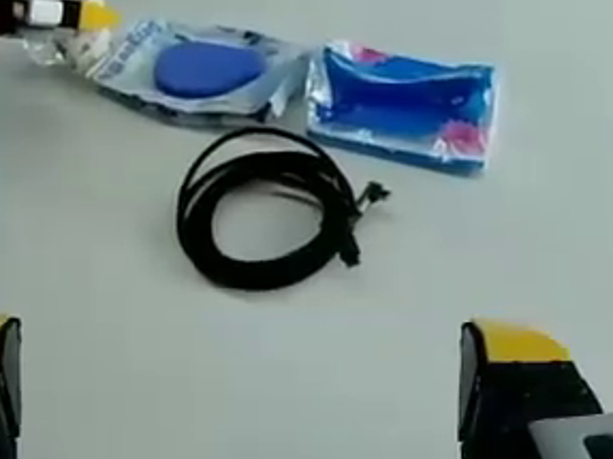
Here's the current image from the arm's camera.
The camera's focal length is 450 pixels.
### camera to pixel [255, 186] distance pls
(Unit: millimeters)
298

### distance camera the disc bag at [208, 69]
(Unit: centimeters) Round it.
37

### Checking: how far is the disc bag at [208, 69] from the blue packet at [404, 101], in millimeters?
174

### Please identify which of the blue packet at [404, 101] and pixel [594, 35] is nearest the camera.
blue packet at [404, 101]

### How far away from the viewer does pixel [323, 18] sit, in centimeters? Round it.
42

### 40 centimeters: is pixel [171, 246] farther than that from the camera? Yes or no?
No

